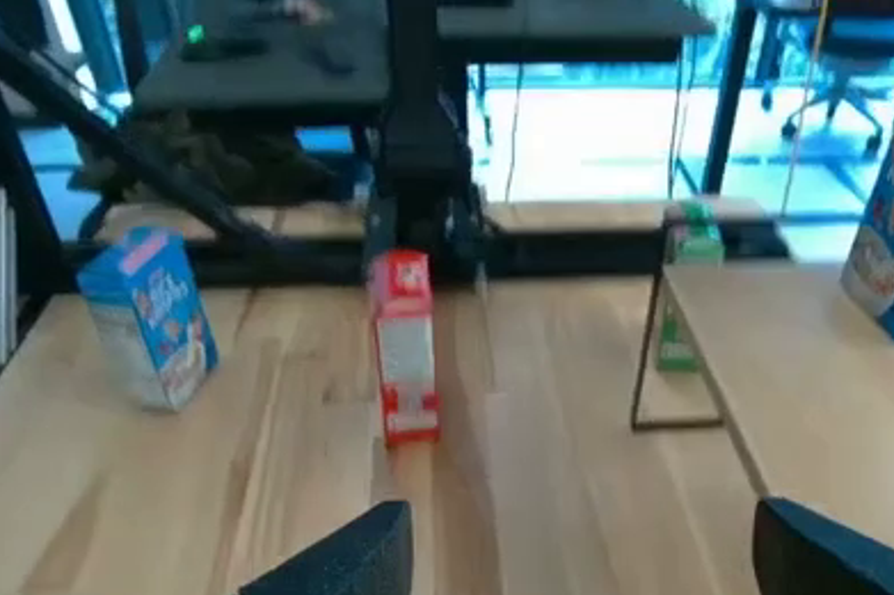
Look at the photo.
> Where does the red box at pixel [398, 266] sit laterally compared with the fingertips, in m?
left by 0.099 m
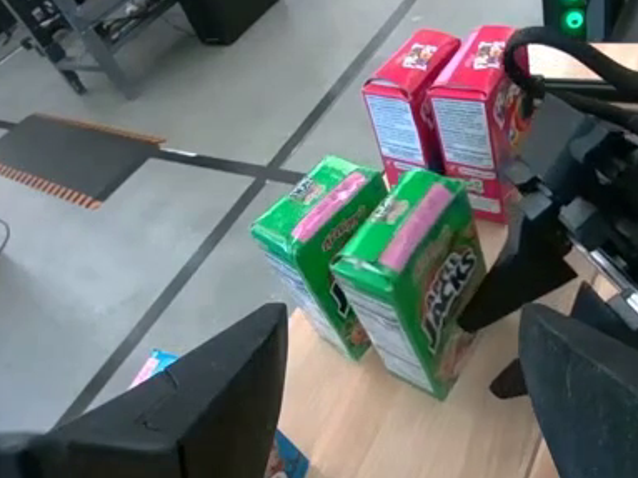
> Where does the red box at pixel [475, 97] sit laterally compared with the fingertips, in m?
right by 0.059 m
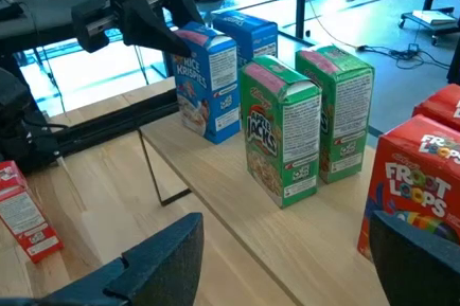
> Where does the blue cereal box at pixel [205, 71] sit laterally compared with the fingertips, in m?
left by 0.068 m
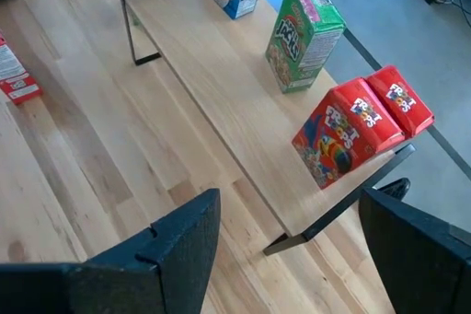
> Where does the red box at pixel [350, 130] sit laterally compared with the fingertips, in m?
right by 0.070 m
